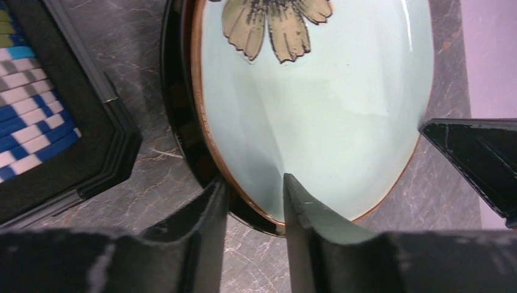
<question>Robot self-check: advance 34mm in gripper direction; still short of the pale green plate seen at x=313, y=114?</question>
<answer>Yes</answer>
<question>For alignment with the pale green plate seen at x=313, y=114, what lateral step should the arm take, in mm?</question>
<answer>35mm to the right</answer>
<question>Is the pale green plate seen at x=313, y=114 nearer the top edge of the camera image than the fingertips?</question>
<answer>Yes</answer>
